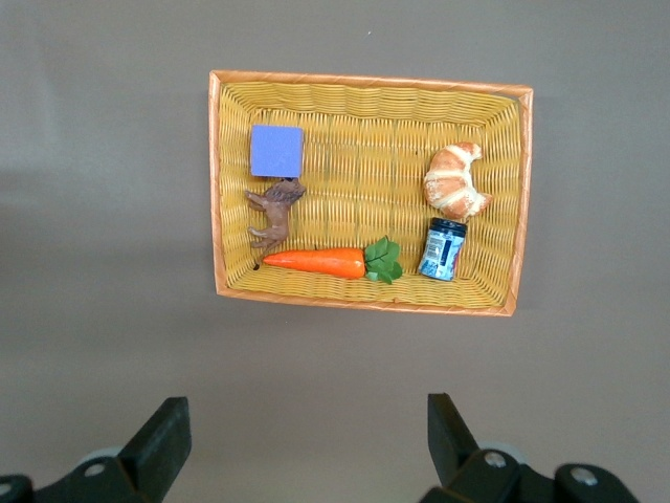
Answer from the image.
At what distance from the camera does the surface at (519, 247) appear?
About 20.0 inches

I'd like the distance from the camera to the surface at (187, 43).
About 21.5 inches

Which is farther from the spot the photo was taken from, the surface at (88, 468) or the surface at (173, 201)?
The surface at (173, 201)

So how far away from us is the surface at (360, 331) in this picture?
About 23.3 inches

